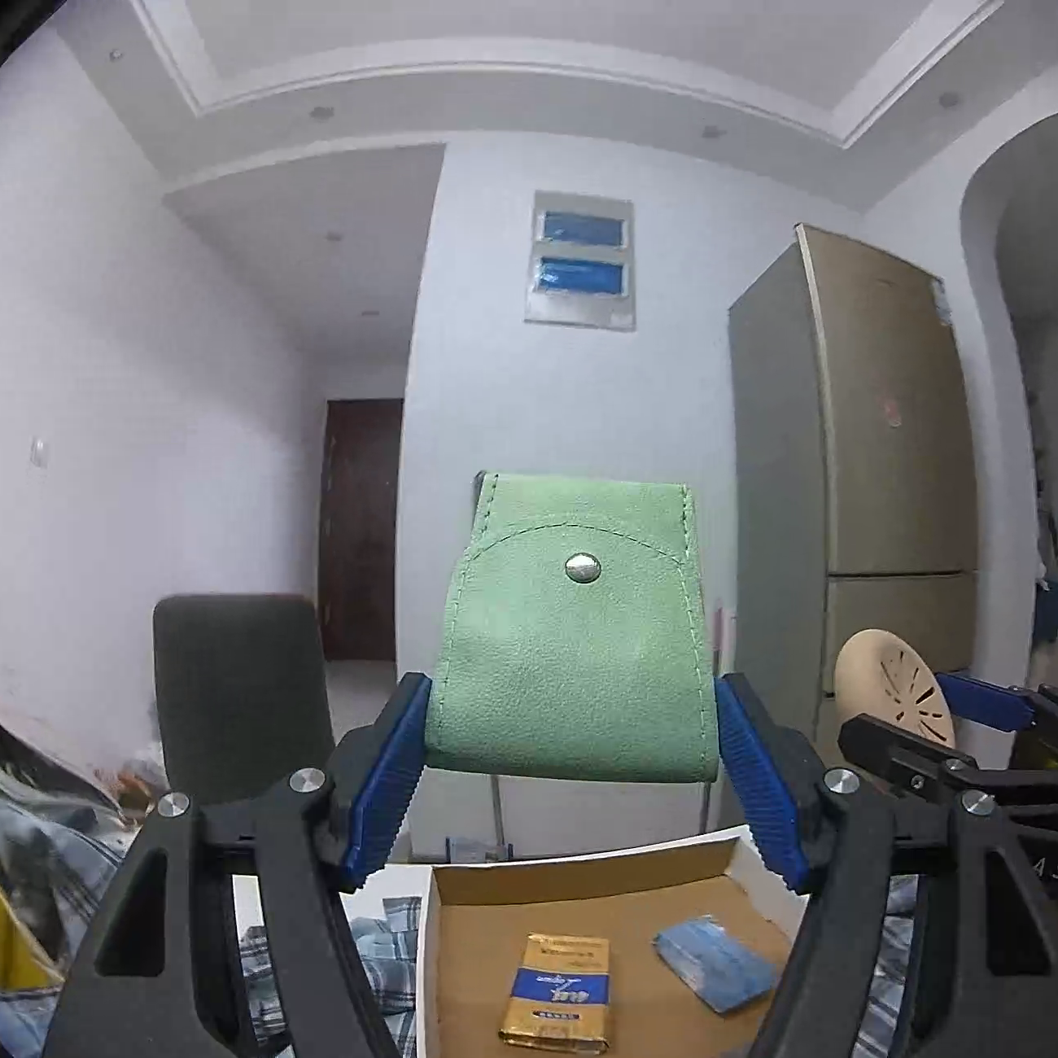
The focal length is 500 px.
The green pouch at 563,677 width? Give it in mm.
approximately 66 millimeters
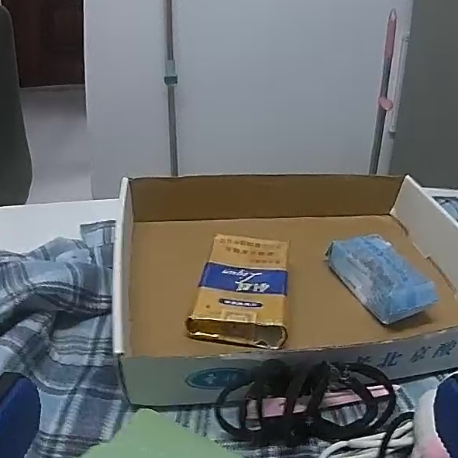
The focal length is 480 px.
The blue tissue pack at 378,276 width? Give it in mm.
approximately 42 millimeters
